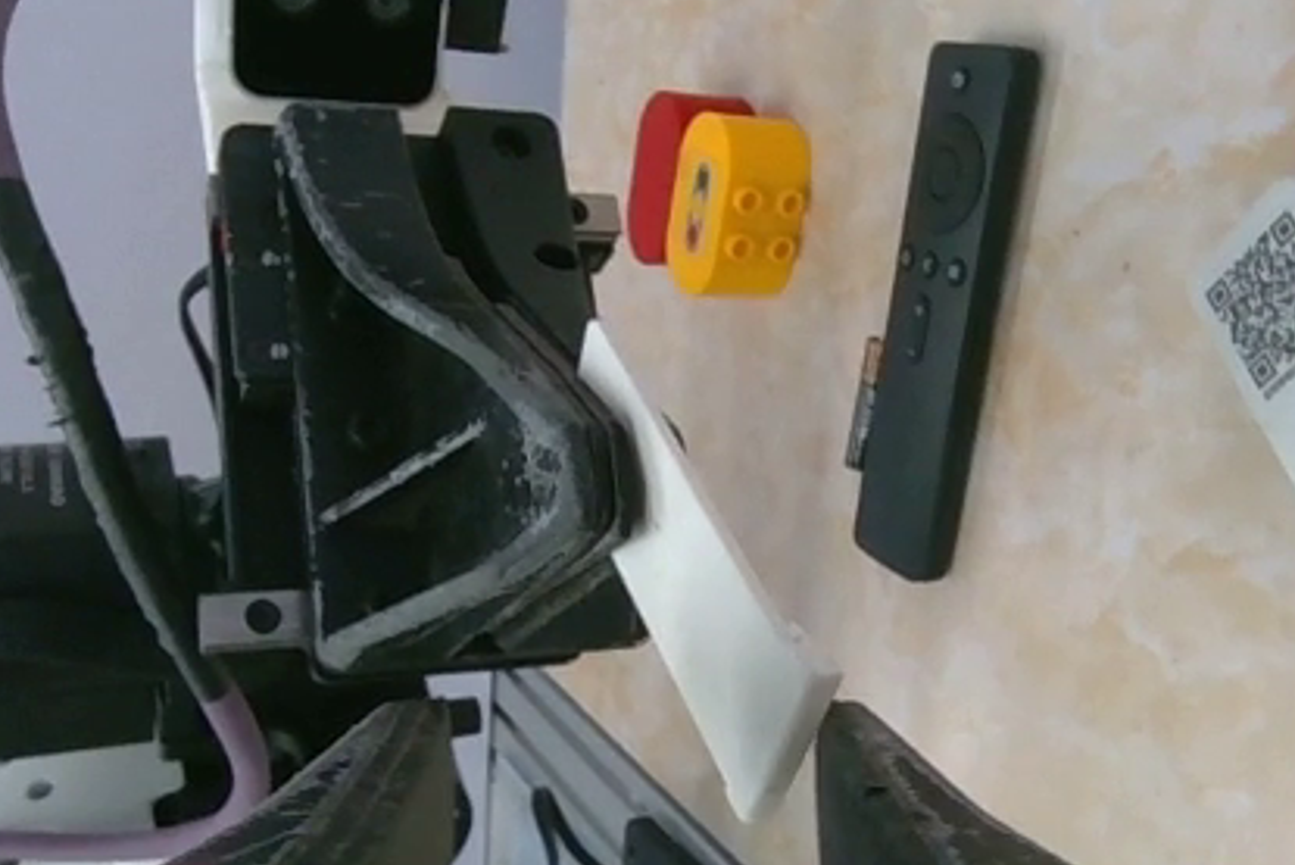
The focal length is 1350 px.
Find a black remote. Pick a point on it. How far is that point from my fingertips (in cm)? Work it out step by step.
Where the fingertips would meet: at (626, 726), depth ≈ 14.9 cm
Black remote: at (943, 298), depth ≈ 37.7 cm
Forward = object depth − fingertip depth = 37.7 − 14.9 = 22.8 cm
Right of the fingertips ≈ 8.3 cm
Down from the fingertips ≈ -8.8 cm
Straight-line distance = √(forward² + right² + down²) = √(22.8² + 8.3² + (-8.8)²) = 25.8 cm
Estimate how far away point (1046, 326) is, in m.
0.358
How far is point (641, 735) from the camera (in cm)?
61.4
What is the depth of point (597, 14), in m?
0.615
